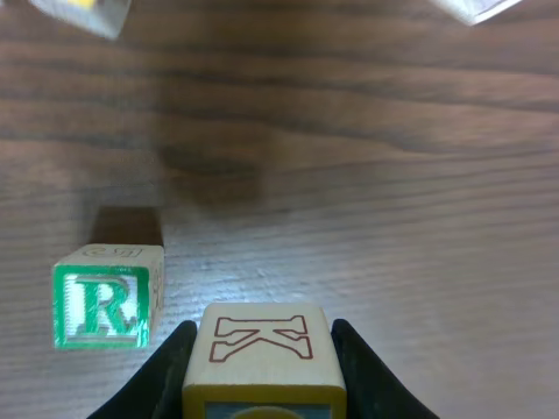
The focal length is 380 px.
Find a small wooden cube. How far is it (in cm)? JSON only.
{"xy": [262, 371], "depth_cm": 6.8}
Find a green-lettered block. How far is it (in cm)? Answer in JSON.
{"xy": [107, 304], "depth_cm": 12.0}
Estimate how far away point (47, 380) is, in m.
0.151
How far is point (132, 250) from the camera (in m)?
0.138
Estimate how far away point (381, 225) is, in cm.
15.7
